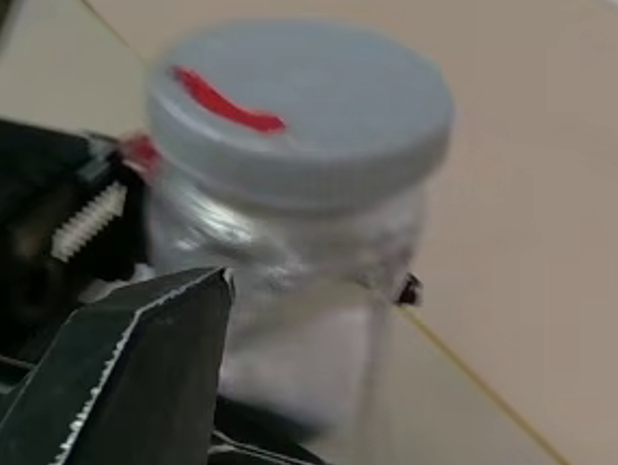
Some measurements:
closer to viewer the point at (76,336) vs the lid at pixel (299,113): the point at (76,336)
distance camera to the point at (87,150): 0.20 m
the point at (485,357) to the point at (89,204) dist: 0.23 m
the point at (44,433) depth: 0.07 m
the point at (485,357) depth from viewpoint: 0.38 m
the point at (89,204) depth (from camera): 0.20 m
